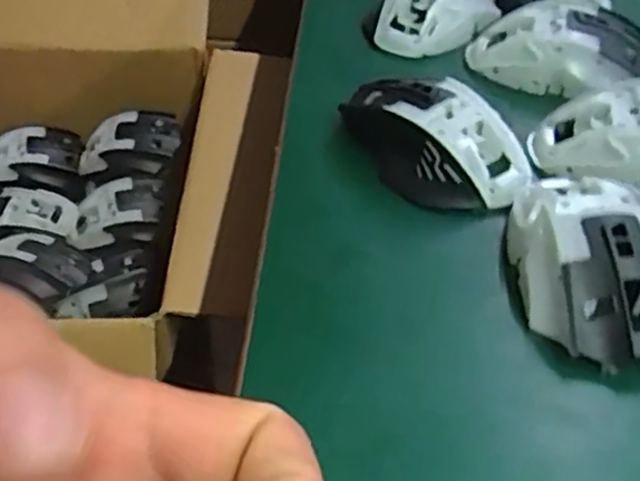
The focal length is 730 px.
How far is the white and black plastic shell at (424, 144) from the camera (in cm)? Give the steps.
Opposite edges: (339, 107), (533, 178)
True span ≈ 11.2 cm
Span in the image = √((533 - 339)² + (178 - 107)²) = 207 px
Depth = focal length · true span / span in the image = 730 · 11.2 / 207 = 39.5 cm
